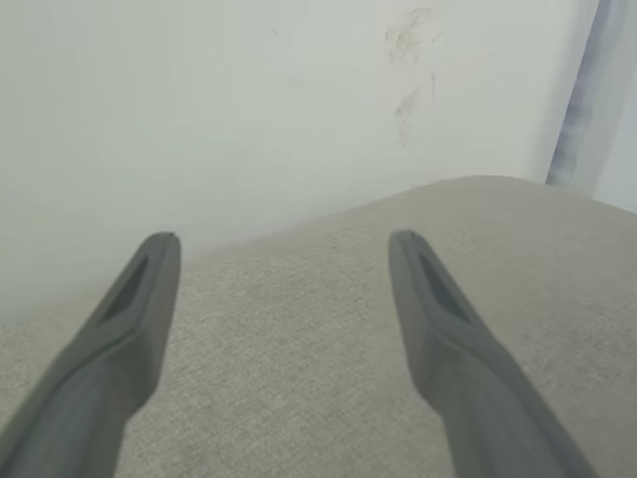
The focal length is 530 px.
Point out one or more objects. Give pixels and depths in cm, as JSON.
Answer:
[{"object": "pale wall", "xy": [48, 35], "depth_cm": 39.7}]

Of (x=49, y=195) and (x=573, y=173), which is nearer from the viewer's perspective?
(x=49, y=195)

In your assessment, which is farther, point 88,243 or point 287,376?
point 88,243

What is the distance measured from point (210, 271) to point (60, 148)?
202 mm

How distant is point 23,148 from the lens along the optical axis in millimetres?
418

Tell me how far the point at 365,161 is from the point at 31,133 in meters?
0.408

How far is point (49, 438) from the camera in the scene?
0.204ft

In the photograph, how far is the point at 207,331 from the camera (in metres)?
0.278

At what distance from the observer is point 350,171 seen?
0.690m

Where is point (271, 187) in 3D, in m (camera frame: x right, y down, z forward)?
(-0.055, -0.060, 0.615)

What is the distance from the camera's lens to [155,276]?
0.287ft

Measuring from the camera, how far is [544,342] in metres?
0.288

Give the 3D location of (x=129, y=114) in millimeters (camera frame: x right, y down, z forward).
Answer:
(-171, -113, 467)

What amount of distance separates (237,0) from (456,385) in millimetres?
494

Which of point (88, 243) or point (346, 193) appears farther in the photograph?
point (346, 193)

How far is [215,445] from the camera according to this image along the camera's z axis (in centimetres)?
21.0

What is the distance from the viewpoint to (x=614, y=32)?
34.61 inches

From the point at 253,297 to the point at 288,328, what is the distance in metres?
0.036
